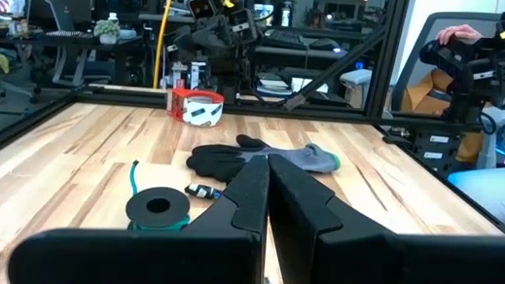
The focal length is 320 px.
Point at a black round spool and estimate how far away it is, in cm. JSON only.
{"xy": [157, 207], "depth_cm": 34.9}
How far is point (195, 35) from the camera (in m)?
0.513
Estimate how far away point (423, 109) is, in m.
1.426
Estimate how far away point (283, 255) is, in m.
0.082
